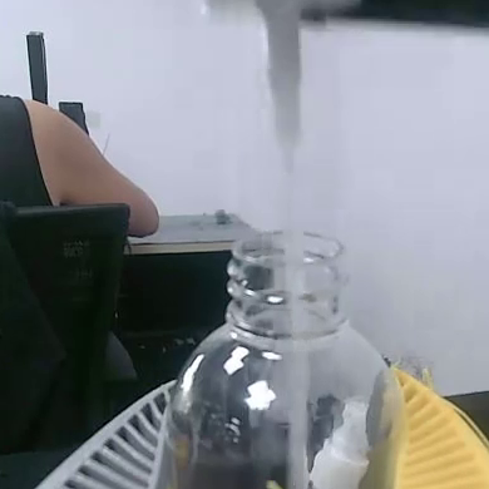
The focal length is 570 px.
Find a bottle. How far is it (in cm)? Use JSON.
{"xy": [227, 418], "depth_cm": 9.4}
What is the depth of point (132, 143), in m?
1.939
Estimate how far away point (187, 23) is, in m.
1.884
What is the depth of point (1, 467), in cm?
42.1
